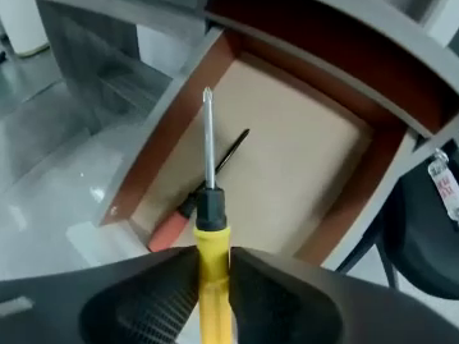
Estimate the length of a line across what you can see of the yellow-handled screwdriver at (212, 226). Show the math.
Real size ≈ 1.9 cm
Endpoints: (194, 226), (228, 226)
Size in the image = 228 − 194 = 34 px
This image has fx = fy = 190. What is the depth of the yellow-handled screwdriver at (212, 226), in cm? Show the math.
Distance = focal length × real size ÷ size in the image = 190 × 1.9 ÷ 34 = 10.6 cm
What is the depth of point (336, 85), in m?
0.151
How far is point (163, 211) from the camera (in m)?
0.213
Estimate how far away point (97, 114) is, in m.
0.791
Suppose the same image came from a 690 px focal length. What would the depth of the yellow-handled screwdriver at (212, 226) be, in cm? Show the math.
Distance = focal length × real size ÷ size in the image = 690 × 1.9 ÷ 34 = 38.6 cm
